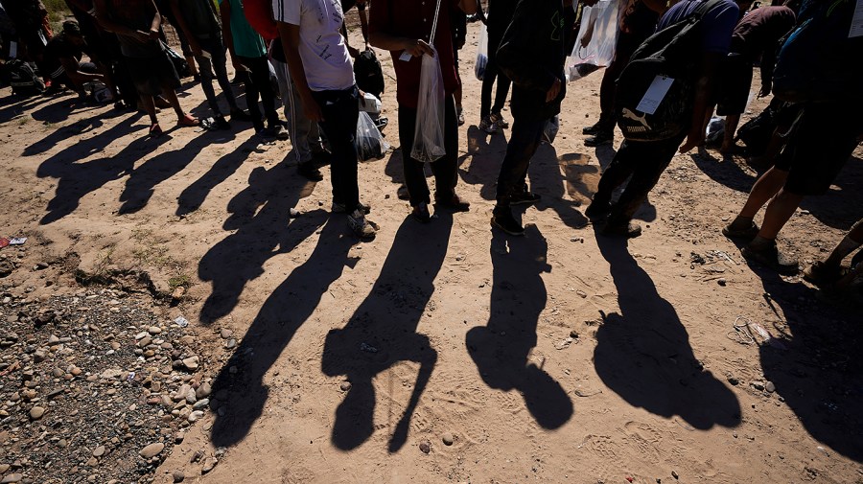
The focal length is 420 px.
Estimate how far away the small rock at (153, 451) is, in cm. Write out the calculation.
Edges: (140, 456), (164, 444)
Physical span: about 13.4 cm
Span in pixels = sqrt((164 - 140)^2 + (456 - 444)^2) = 27 px
Depth = focal length * physical span / span in pixels = 420 * 13.4 / 27 = 208.4 cm
